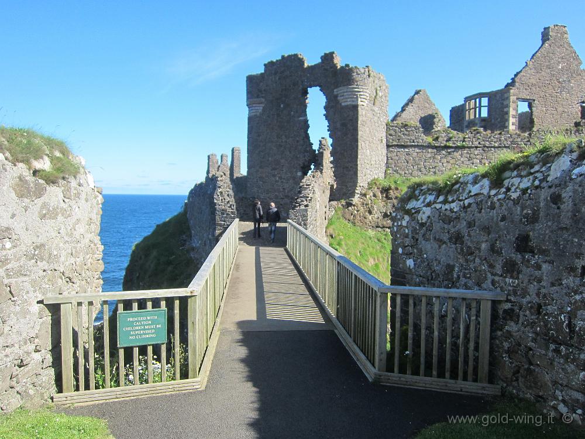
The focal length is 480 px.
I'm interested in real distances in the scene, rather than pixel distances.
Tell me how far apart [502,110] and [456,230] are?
78.1ft

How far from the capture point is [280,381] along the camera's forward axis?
536 cm

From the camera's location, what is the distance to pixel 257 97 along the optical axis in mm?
24844

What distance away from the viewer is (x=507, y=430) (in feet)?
13.6

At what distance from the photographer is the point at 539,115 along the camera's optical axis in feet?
91.8

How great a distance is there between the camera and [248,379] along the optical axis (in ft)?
17.7

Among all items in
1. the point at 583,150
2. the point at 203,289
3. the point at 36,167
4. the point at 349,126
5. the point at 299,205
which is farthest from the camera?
the point at 349,126

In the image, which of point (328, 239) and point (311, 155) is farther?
point (311, 155)

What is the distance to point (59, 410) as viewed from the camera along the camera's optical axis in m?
4.60

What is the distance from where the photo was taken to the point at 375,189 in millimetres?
22719

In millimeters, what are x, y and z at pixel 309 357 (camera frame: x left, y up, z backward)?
(-218, -1741, -6062)

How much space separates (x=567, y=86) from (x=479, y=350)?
2851cm

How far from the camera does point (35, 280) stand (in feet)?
15.3

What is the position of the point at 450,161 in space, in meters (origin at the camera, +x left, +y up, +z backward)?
(-8.07, 2.94, -24.47)

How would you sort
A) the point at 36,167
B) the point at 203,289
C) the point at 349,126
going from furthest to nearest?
the point at 349,126
the point at 203,289
the point at 36,167

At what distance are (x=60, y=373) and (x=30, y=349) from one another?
18.6 inches

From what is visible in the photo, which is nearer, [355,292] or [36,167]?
[36,167]

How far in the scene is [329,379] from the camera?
17.7 ft

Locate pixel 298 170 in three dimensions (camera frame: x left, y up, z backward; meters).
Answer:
(-0.31, 2.49, -24.22)

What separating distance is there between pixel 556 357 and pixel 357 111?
60.7 ft

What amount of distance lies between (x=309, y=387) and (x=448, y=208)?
2759 mm

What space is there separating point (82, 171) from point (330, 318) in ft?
14.0

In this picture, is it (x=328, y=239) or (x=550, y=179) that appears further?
(x=328, y=239)
